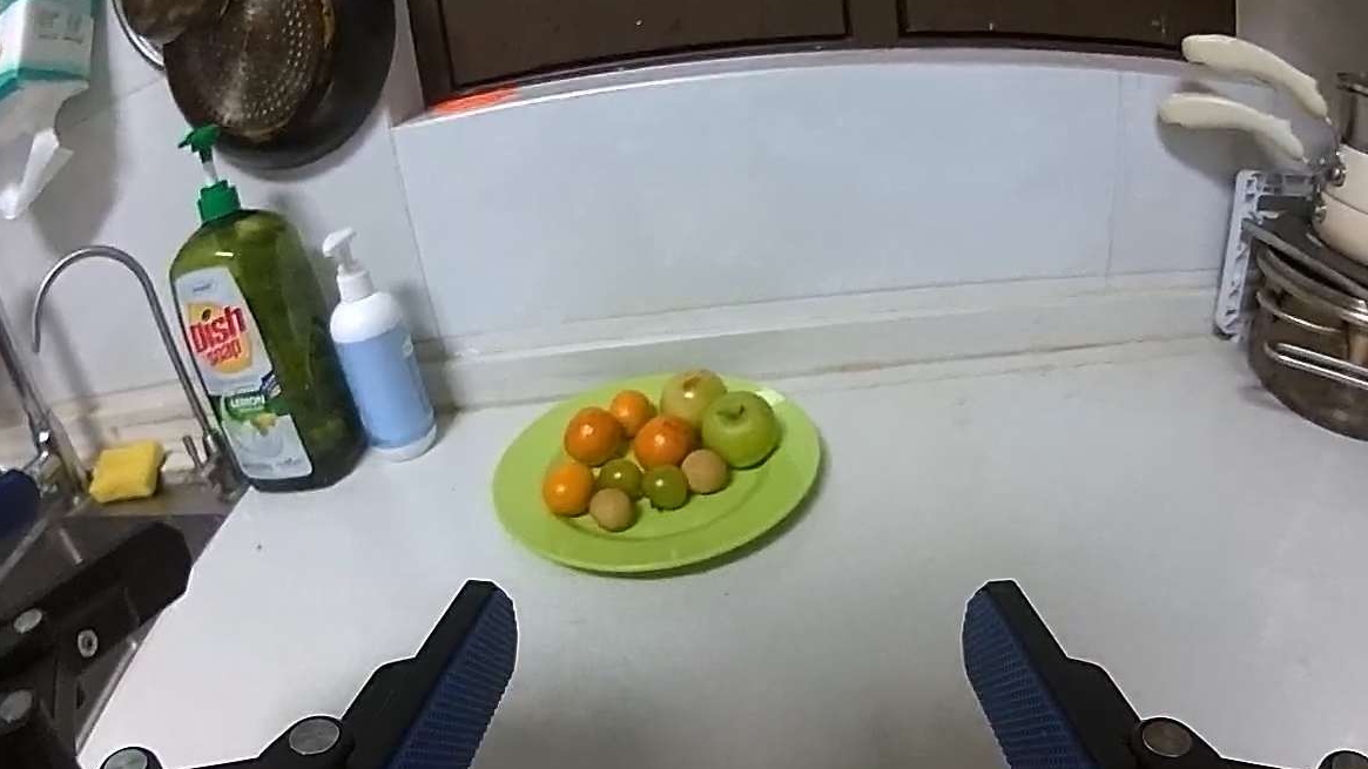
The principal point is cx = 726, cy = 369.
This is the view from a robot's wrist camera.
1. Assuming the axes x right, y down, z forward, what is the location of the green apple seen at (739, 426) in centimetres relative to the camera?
[0.0, 2.4, 46.3]
